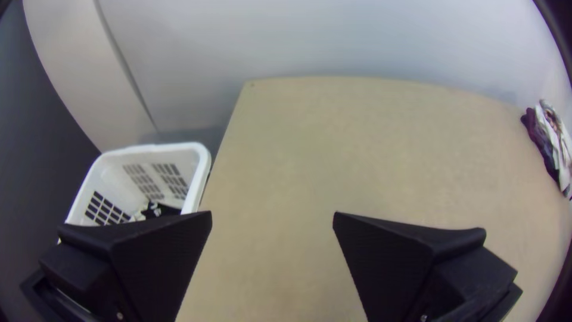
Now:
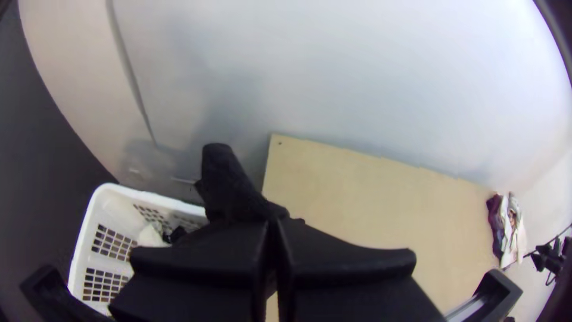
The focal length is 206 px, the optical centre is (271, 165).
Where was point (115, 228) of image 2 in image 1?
[111, 198]
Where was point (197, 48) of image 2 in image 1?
[165, 26]
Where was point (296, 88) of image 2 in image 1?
[249, 28]
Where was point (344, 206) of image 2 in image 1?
[326, 117]
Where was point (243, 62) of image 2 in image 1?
[199, 23]
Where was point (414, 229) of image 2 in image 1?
[433, 135]
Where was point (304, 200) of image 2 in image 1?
[275, 119]
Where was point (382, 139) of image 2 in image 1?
[363, 58]
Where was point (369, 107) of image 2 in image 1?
[325, 23]
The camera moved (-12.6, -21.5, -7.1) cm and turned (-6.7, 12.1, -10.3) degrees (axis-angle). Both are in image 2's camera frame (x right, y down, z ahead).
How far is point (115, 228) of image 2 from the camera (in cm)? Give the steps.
In image 1: (111, 198)
Lens distortion: too large to triangulate
Depth by eye ≈ 42.8 cm
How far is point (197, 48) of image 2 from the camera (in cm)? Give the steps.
In image 1: (165, 26)
Lens distortion: too large to triangulate
Depth by eye ≈ 36.3 cm
